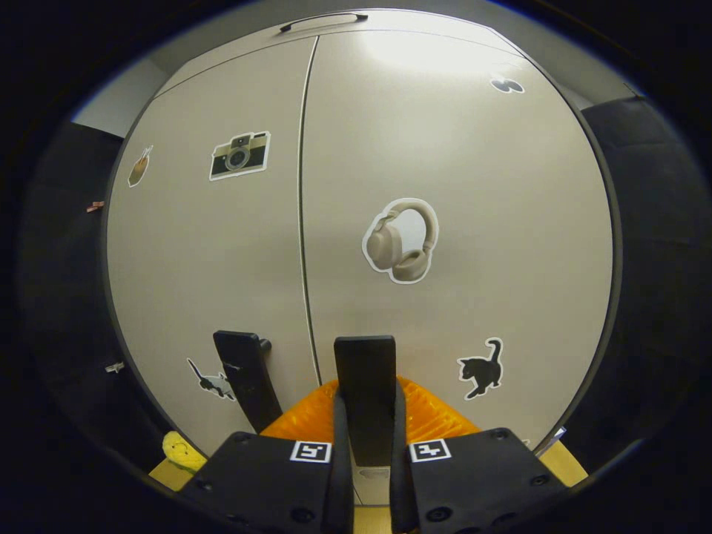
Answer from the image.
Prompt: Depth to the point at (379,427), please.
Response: About 10.4 cm from the camera.

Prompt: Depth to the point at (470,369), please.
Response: About 13.7 cm from the camera.

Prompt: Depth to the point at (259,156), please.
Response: About 13.3 cm from the camera.

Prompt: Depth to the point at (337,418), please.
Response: About 8.7 cm from the camera.

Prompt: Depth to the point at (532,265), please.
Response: About 12.5 cm from the camera.

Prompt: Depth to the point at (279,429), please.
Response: About 7.5 cm from the camera.

